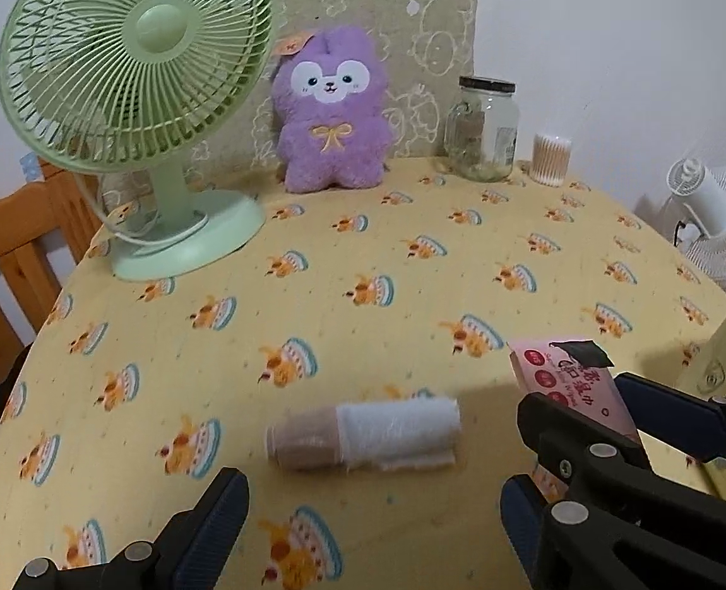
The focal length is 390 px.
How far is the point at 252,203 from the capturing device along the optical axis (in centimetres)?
40.4

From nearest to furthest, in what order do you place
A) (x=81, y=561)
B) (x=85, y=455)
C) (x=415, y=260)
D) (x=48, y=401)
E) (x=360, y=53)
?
(x=81, y=561) < (x=85, y=455) < (x=48, y=401) < (x=415, y=260) < (x=360, y=53)

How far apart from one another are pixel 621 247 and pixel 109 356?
0.483 metres

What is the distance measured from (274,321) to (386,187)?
0.864ft

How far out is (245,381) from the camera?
0.708 ft

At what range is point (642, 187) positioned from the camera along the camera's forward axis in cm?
66.5

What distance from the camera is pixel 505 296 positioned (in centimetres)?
27.5

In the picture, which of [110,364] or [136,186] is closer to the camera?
[110,364]

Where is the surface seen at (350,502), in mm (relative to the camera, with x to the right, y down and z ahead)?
(-6, 91, 154)

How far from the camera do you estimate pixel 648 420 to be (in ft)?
0.346

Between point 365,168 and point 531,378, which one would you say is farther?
point 365,168

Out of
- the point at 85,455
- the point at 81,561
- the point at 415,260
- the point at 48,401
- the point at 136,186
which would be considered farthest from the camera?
the point at 136,186

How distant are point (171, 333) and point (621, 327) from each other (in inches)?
13.07

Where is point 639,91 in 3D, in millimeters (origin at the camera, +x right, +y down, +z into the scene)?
(512, -428, 533)

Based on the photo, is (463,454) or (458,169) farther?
(458,169)

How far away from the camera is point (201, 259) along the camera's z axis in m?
0.332

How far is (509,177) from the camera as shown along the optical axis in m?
0.507

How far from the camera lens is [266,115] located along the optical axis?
484 mm

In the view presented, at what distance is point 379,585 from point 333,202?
0.375 metres

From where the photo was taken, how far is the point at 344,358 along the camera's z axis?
228 millimetres

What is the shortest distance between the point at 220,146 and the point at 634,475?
1.837 ft

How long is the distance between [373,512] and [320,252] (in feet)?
0.751

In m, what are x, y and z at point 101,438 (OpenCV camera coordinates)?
(-0.157, 0.076, 0.182)
